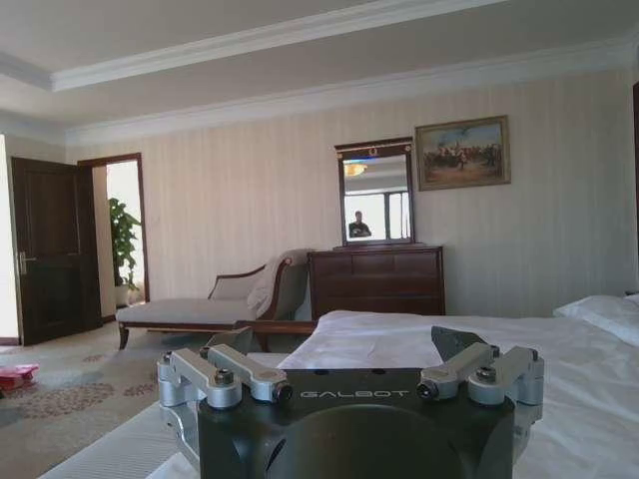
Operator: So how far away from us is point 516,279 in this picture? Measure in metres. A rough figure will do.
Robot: Roughly 3.5 m
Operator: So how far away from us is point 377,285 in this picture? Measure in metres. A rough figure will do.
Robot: Roughly 3.3 m
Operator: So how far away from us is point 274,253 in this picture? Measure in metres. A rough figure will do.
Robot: Roughly 4.1 m
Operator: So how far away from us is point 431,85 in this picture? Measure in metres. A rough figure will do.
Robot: Roughly 3.6 m
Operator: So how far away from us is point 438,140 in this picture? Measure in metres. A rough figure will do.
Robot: Roughly 3.6 m
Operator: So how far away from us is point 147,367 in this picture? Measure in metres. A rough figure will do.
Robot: Roughly 3.2 m
